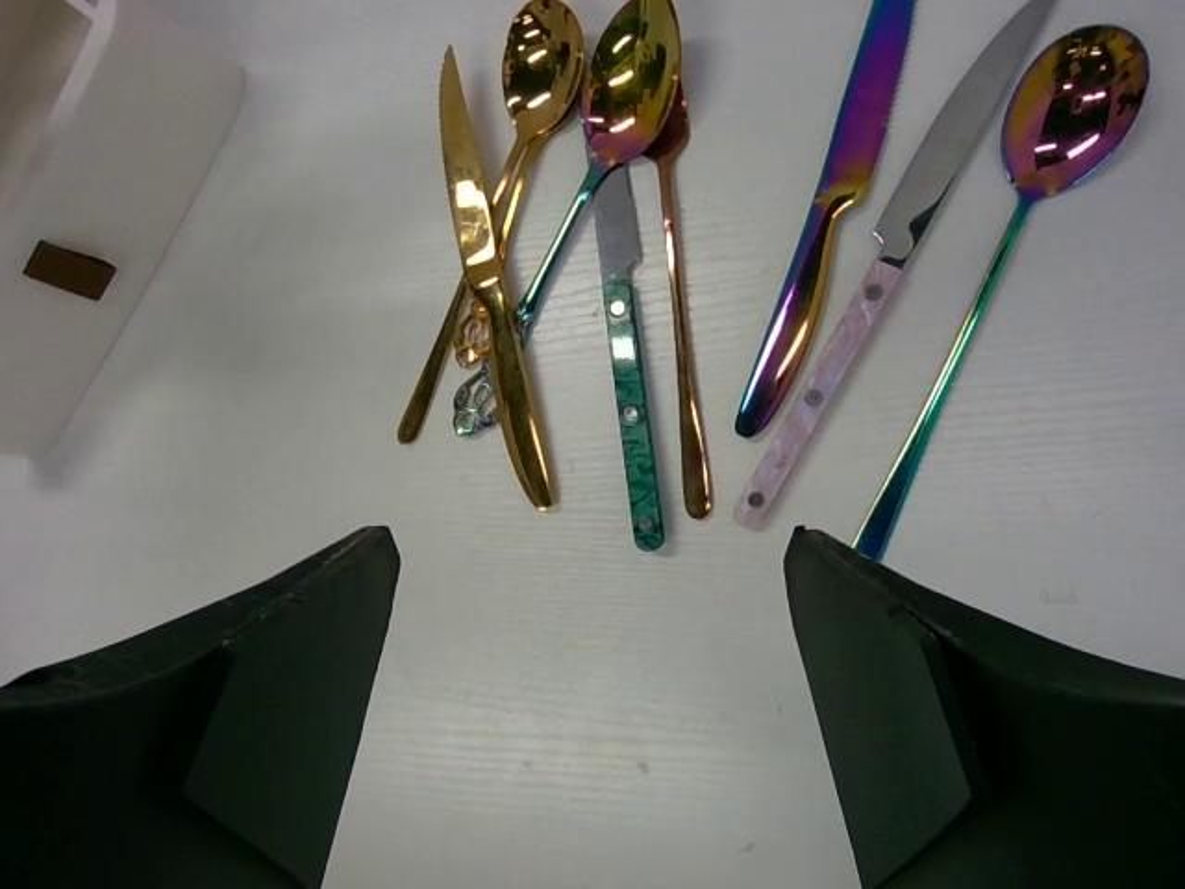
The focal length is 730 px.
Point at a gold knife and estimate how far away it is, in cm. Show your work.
Pixel: (484, 278)
Edge pixels: (441, 83), (538, 507)
Span in the image = √((538 − 441)² + (507 − 83)²) = 435 px
Real span ≈ 20.4 cm
Depth = focal length × real span ÷ span in the image = 730 × 20.4 ÷ 435 = 34.2 cm
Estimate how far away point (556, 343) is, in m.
0.328
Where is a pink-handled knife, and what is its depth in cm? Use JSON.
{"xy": [873, 295], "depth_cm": 27.8}
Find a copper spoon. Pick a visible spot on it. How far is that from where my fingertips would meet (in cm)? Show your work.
Where the fingertips would meet: pixel (586, 544), depth ≈ 14.9 cm
Copper spoon: pixel (682, 352), depth ≈ 30.5 cm
Ahead = object depth − fingertip depth = 30.5 − 14.9 = 15.6 cm
Right of the fingertips ≈ 4.0 cm
Down from the fingertips ≈ -5.8 cm
Straight-line distance = √(ahead² + right² + down²) = √(15.6² + 4.0² + (-5.8)²) = 17.1 cm
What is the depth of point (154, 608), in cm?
40.5
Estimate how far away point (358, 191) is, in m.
0.370
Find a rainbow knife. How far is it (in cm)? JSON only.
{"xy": [832, 223], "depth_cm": 28.6}
